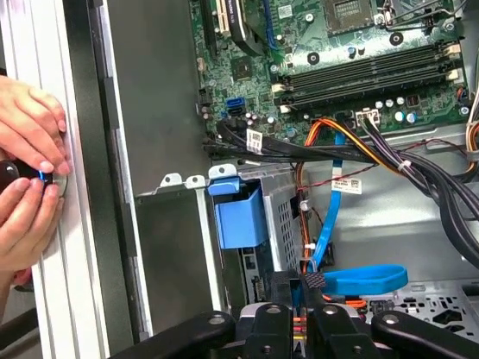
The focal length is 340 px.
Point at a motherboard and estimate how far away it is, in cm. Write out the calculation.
Location: (311, 31)
Opposite edges: (196, 47), (457, 29)
Span in pixels = √((457 - 196)² + (47 - 29)²) = 262 px
True span ≈ 24.7 cm
Depth = focal length × true span / span in pixels = 340 × 24.7 / 262 = 32.1 cm
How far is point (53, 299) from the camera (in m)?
0.440
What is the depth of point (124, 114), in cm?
20.8
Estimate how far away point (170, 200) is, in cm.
27.6
